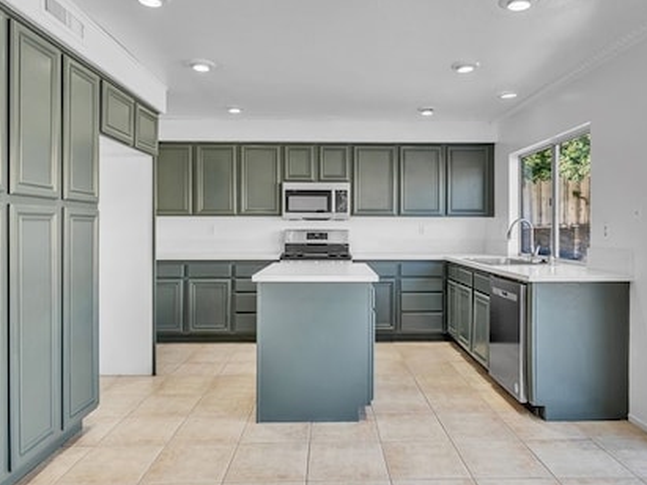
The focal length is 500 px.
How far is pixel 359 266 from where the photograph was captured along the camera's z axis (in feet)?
11.6

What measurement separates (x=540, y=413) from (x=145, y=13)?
3.28 meters

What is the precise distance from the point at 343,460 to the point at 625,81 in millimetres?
2765

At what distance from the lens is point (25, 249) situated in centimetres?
231

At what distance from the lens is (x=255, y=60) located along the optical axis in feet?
11.4

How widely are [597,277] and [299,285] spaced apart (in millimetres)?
1821

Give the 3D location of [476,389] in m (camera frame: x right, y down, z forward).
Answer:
(1.12, 1.07, 3.67)

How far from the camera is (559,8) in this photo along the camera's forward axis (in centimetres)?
255

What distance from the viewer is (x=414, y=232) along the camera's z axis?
18.9 ft

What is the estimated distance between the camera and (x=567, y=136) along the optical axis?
13.0 ft

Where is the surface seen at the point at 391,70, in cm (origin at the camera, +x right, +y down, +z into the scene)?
(50, -126, 364)

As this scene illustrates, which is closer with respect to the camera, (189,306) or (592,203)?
(592,203)

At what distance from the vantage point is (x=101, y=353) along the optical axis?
418 centimetres

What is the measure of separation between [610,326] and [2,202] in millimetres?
3313

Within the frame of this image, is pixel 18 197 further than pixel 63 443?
No

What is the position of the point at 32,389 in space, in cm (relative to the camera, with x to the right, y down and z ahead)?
(-133, 67, 238)

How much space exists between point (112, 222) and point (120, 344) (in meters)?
0.98

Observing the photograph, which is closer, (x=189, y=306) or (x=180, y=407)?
(x=180, y=407)

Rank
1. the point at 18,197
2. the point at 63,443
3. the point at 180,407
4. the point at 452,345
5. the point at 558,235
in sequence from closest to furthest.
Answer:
the point at 18,197 < the point at 63,443 < the point at 180,407 < the point at 558,235 < the point at 452,345

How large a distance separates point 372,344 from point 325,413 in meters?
0.51

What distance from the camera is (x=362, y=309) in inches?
121

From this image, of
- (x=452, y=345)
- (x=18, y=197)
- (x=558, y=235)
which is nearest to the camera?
(x=18, y=197)

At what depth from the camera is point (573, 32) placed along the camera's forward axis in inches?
113
